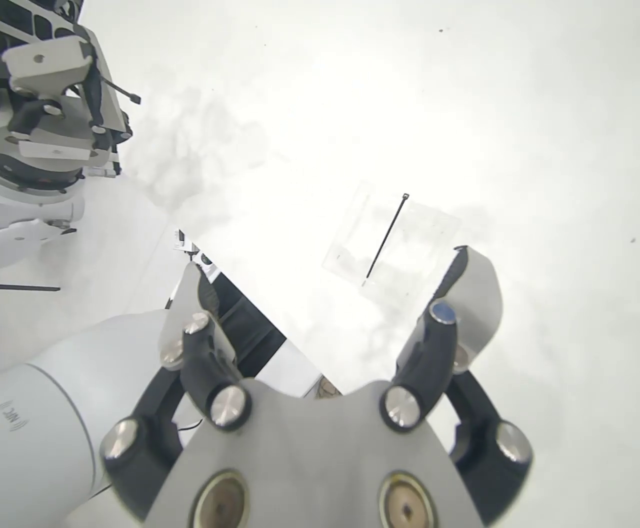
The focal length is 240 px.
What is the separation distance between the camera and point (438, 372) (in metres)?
0.07

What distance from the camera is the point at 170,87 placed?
0.34m

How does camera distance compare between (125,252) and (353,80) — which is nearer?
(353,80)

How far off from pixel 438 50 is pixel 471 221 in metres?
0.17

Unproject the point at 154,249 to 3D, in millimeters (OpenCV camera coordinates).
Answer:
(-1074, -17, 1415)

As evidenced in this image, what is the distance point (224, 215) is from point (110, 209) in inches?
71.06

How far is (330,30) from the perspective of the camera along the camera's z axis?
25.0 cm

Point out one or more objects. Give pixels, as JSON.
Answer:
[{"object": "flat tie", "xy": [387, 236]}, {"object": "held tie", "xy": [121, 90]}, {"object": "clear sheet", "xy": [431, 236]}]

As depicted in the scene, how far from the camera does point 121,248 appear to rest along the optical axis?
1519mm

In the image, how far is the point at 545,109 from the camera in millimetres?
193

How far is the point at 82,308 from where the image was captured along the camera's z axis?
5.710ft

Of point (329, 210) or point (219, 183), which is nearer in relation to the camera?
point (329, 210)

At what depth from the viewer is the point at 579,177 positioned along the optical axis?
188 mm

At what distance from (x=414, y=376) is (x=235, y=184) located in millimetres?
307

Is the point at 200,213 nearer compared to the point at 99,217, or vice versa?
the point at 200,213

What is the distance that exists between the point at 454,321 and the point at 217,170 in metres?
0.34

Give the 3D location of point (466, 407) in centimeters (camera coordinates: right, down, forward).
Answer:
(4.7, 5.1, 7.4)

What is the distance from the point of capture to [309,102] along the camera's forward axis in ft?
0.87
